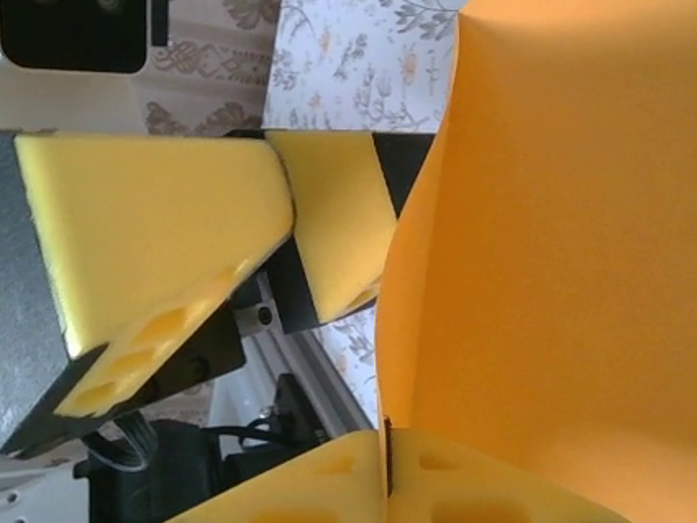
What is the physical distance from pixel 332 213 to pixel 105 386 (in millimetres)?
69

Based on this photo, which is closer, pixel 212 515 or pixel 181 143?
pixel 212 515

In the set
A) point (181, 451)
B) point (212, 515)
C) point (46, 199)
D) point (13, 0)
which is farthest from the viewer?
point (181, 451)

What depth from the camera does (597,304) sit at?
15.6cm

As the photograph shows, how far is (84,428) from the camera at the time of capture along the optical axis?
0.133 meters

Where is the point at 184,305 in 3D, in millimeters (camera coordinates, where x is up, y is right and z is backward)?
(-7, -27, -106)

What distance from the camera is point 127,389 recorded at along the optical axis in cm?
12.6

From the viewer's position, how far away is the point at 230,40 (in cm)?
61.7

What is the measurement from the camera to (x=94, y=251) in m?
0.096

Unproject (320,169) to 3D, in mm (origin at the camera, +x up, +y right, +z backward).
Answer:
(23, -7, -161)

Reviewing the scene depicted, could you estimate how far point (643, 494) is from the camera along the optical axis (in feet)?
0.476

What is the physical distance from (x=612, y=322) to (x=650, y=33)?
7.5cm

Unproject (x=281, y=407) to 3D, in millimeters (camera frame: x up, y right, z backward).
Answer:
(-116, -53, -526)

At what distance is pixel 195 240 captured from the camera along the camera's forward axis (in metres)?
0.101

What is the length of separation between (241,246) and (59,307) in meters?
0.028

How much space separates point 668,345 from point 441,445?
0.090 meters

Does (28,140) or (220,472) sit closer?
(28,140)

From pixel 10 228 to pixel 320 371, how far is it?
0.388m

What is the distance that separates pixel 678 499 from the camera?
143 mm

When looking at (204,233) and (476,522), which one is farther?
(204,233)

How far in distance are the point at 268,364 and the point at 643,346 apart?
462 mm

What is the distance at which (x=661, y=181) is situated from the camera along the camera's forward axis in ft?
0.504

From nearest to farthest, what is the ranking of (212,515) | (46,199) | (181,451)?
(212,515), (46,199), (181,451)
